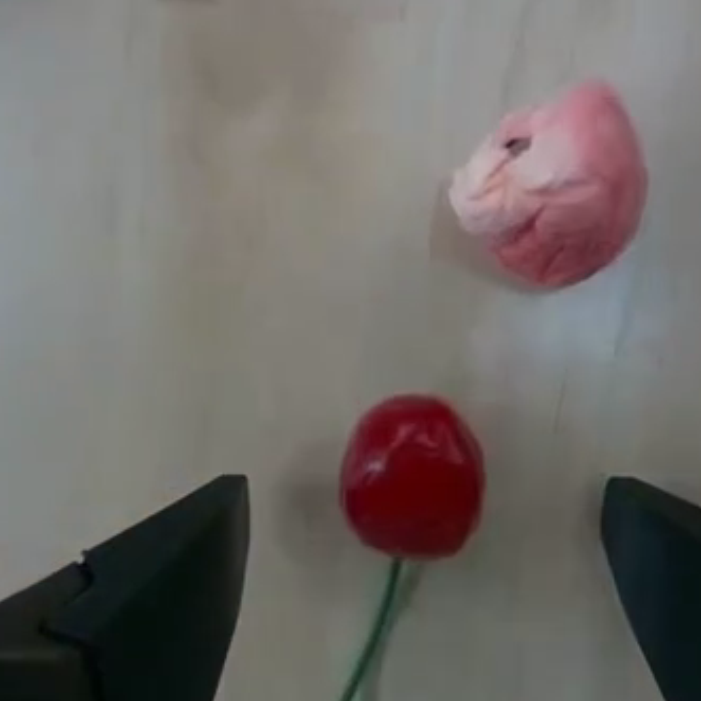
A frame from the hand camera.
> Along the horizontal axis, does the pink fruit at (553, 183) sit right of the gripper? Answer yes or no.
yes
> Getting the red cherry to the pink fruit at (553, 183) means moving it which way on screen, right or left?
right
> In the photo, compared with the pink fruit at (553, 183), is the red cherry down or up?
down
